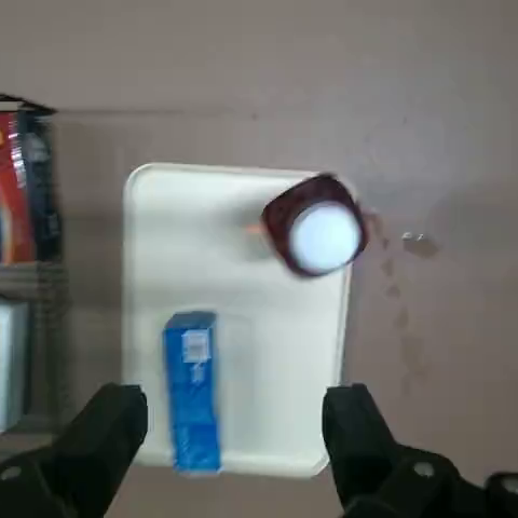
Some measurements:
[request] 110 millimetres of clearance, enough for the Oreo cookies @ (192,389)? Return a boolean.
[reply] true
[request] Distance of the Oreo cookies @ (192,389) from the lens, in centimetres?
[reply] about 46.5 centimetres
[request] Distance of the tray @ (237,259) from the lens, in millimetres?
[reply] about 496 millimetres
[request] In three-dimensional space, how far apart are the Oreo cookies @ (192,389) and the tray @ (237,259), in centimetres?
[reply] about 15.6 centimetres
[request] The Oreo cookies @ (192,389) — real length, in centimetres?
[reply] about 18.7 centimetres
